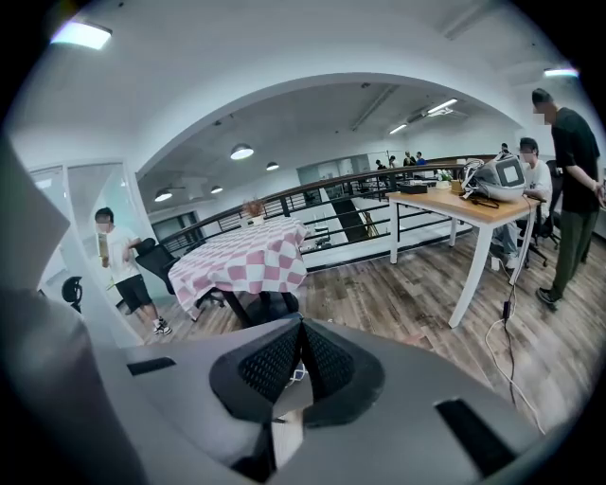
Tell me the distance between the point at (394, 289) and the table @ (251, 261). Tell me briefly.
Best guess: 1187 millimetres.

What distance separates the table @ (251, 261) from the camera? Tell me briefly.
Depth: 584 millimetres.

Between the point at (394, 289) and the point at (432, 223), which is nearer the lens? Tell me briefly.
Closer: the point at (394, 289)

